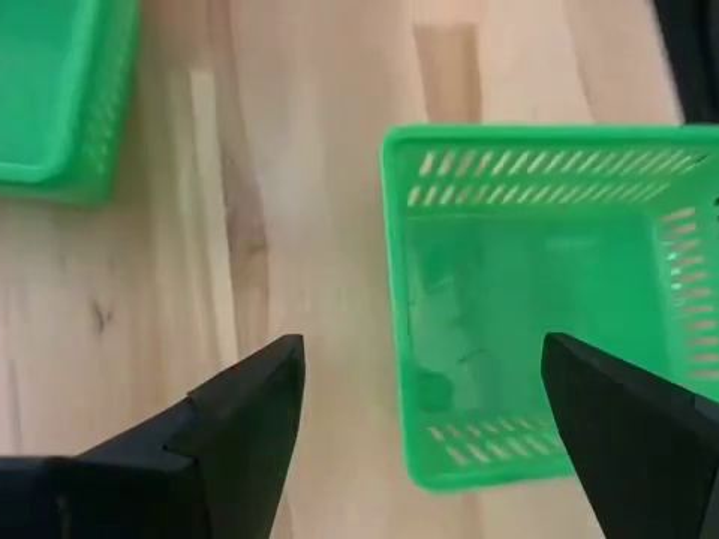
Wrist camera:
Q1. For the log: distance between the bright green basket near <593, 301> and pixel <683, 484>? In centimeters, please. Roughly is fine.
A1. Approximately 18 cm.

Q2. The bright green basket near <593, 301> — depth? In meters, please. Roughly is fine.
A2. About 0.23 m from the camera.

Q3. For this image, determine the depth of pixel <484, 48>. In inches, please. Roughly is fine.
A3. Around 10 in.

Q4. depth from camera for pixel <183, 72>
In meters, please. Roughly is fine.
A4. Looks like 0.23 m.

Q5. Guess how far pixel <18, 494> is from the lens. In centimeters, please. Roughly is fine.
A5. 4 cm or so.

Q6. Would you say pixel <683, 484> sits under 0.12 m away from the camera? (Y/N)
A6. Y

